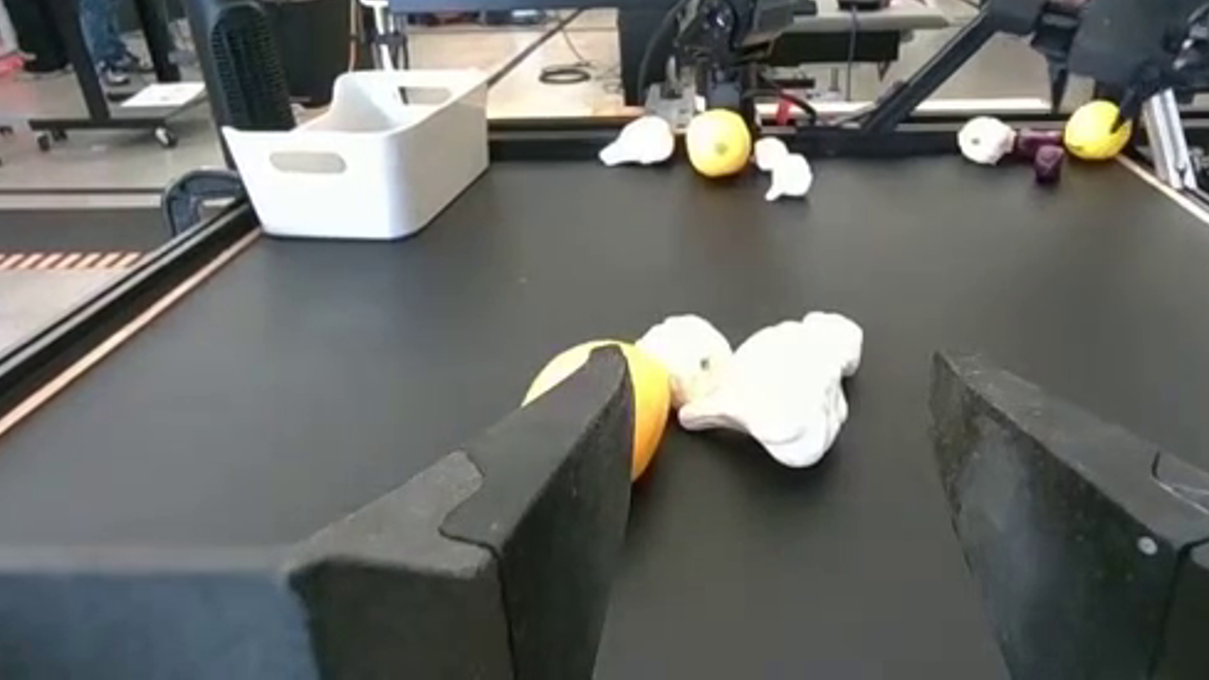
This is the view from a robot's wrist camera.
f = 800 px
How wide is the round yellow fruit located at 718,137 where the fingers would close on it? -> 5.5 cm
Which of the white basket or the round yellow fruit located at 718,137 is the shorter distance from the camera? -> The white basket
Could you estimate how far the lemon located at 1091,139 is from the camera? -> 70.3 cm
